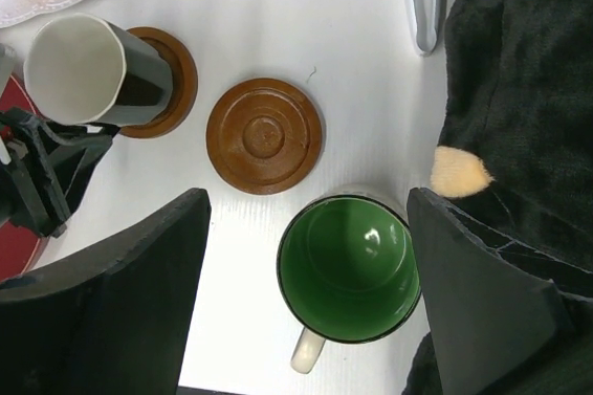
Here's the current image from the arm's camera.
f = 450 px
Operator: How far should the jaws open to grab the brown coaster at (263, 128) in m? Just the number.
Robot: 0.110
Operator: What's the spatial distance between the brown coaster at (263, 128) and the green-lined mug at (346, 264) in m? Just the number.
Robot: 0.147
